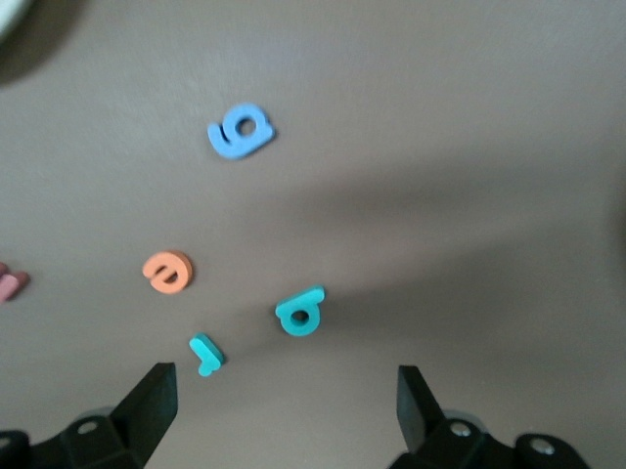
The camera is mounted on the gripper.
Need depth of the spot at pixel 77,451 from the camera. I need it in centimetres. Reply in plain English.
In camera coordinates, the spot at pixel 77,451 has a depth of 9.6 centimetres.
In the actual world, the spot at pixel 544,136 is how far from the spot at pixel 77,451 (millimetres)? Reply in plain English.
Taking depth into account, the spot at pixel 544,136 and the spot at pixel 77,451 are 251 millimetres apart.
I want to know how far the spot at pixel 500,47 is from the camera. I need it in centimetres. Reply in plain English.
The spot at pixel 500,47 appears at a camera distance of 20.4 centimetres.
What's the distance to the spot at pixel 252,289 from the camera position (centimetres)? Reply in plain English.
From the lens, the spot at pixel 252,289 is about 23.5 centimetres away.
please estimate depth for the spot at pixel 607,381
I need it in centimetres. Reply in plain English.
From the lens, the spot at pixel 607,381 is about 24.9 centimetres away.
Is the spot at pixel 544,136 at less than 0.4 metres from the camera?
yes
